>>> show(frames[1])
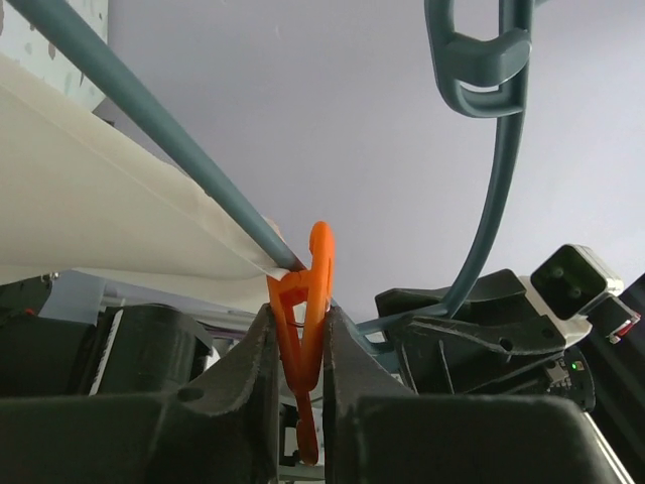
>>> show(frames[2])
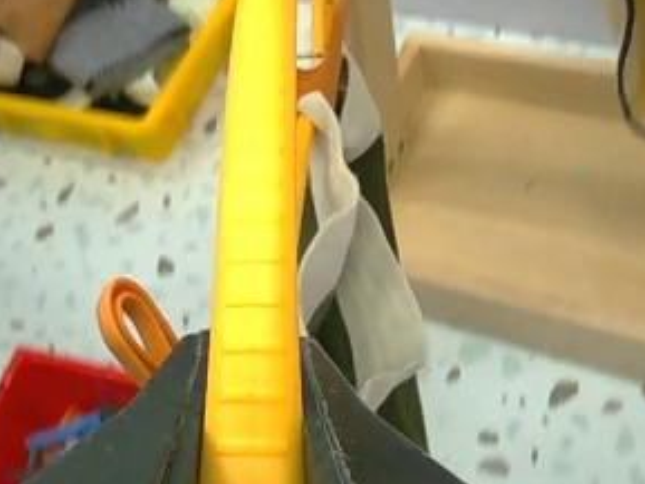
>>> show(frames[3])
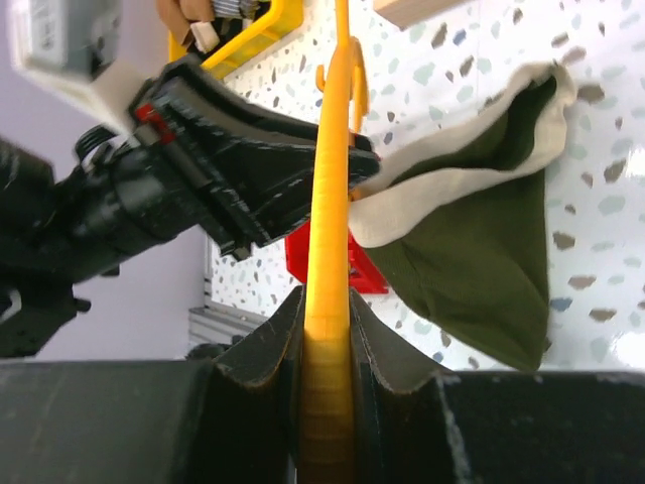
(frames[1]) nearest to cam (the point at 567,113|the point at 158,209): The point at 158,209
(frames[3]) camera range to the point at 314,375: 0.091 m
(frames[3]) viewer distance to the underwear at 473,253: 0.371 m
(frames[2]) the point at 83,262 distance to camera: 0.753 m
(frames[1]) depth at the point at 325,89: 0.478 m
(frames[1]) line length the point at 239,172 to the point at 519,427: 0.529 m
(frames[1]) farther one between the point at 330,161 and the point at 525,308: The point at 330,161
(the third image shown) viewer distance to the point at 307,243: 0.531 m
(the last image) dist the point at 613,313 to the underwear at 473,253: 0.122 m
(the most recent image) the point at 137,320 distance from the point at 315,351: 0.832 m
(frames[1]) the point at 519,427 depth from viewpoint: 0.032 m
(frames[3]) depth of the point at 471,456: 0.030 m
